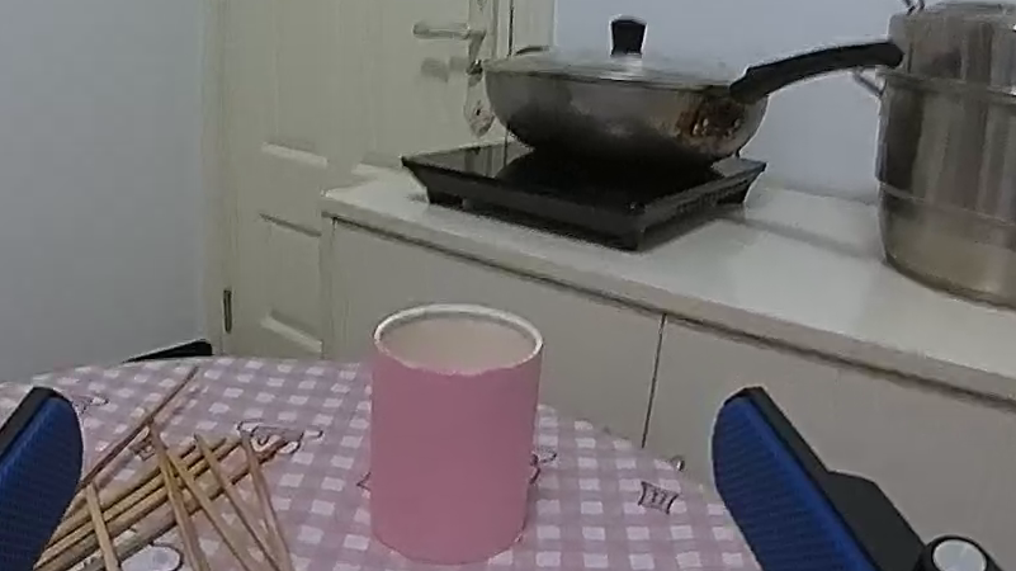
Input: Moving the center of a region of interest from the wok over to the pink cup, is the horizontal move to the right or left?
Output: left
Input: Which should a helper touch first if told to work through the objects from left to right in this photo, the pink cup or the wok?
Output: the pink cup
